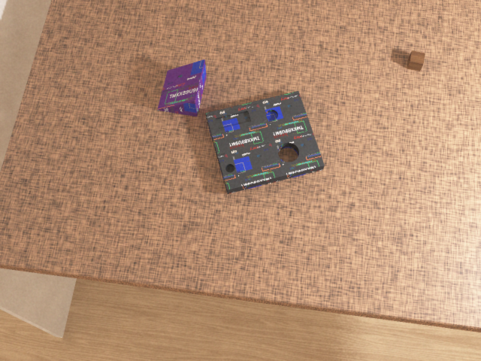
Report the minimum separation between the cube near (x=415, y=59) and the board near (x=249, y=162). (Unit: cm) 19.6 centimeters
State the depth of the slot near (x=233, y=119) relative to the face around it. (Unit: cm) 0.4 centimeters
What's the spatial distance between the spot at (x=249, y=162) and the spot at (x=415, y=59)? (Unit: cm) 33.8 centimeters
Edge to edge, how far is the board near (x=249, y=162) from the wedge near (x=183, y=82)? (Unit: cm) 1.5 centimeters
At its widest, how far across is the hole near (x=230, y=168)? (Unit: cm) 1.5 centimeters
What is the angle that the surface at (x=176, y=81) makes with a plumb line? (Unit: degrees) 51 deg
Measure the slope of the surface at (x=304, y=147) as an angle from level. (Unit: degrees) 0 deg
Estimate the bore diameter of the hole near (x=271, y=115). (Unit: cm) 2.0 centimeters
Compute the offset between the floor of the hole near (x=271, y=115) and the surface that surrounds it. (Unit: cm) 0.7 centimeters
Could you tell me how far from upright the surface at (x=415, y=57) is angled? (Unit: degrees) 90 deg
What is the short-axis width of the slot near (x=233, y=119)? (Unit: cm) 2.0 centimeters
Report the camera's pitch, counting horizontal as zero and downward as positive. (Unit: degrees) 68 deg
